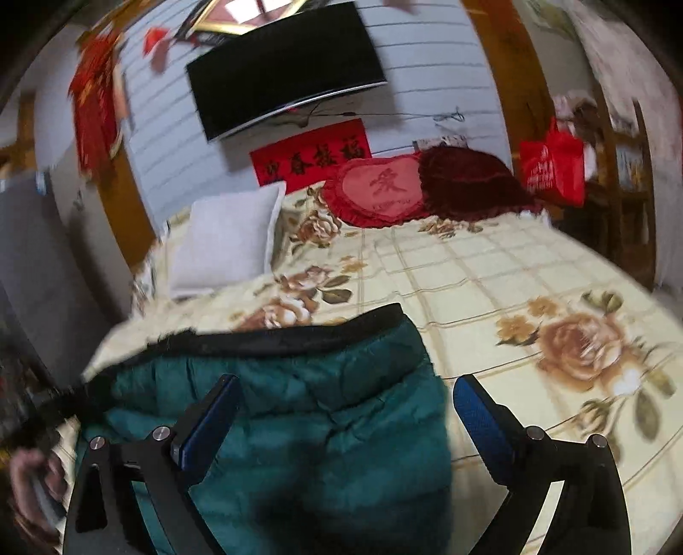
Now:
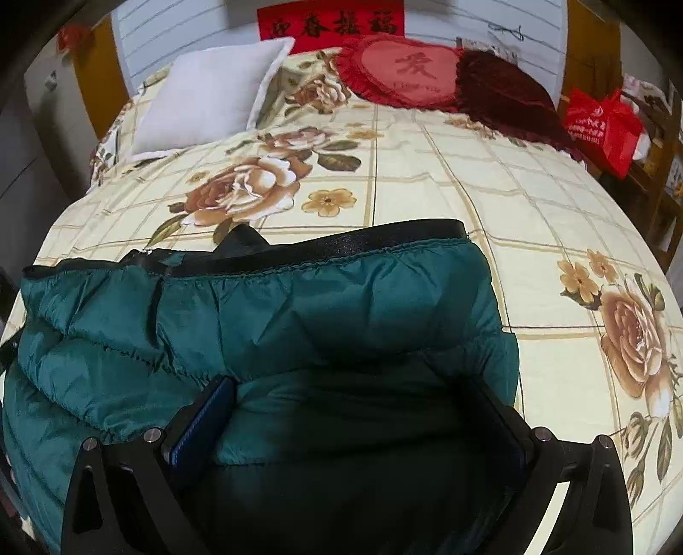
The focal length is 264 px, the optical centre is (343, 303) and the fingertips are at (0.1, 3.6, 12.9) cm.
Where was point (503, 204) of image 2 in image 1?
[454, 295]
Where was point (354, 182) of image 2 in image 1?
[348, 311]
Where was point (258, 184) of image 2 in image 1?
[283, 321]
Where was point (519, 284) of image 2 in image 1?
[462, 349]
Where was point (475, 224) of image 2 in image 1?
[428, 320]
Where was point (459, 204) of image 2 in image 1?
[419, 308]
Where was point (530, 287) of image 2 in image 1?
[471, 348]
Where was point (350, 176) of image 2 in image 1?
[345, 306]
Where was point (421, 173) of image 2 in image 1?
[392, 292]
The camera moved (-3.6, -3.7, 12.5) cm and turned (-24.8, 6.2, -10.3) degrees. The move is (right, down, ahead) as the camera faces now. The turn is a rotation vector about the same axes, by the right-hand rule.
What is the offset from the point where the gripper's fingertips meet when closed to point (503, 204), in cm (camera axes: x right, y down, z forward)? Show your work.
In image 1: (454, 295)
Lens distortion: too large to triangulate
Depth ≈ 24.2 cm
Right of the camera ≈ 18.0 cm
Down from the camera ≈ -11.1 cm
From the fingertips = (right, down, depth) − fingertips = (18.0, -11.1, 24.2) − (0.1, 3.6, 12.9) = (17.9, -14.7, 11.3) cm
Would the fingertips close on that exact spot? no
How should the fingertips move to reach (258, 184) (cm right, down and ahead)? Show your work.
In image 1: (283, 321)
Lens distortion: too large to triangulate
Depth ≈ 29.3 cm
Right of the camera ≈ -10.6 cm
Down from the camera ≈ -14.8 cm
From the fingertips = (right, down, depth) − fingertips = (-10.6, -14.8, 29.3) − (0.1, 3.6, 12.9) = (-10.7, -18.4, 16.4) cm
Would the fingertips close on that exact spot? no
